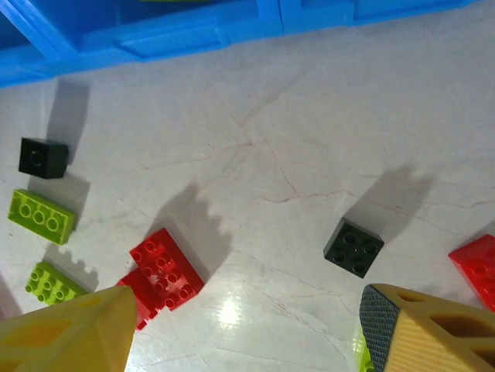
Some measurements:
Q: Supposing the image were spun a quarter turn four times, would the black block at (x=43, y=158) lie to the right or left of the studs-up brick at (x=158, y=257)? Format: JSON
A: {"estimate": "left"}
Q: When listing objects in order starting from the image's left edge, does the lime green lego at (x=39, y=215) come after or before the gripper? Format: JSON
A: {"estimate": "before"}
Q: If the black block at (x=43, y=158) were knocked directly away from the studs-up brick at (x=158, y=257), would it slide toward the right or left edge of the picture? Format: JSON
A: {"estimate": "left"}
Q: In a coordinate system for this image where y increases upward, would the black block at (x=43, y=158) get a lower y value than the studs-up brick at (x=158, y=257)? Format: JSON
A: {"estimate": "no"}
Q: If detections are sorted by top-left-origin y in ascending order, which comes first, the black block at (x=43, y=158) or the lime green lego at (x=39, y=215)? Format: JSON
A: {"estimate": "the black block"}
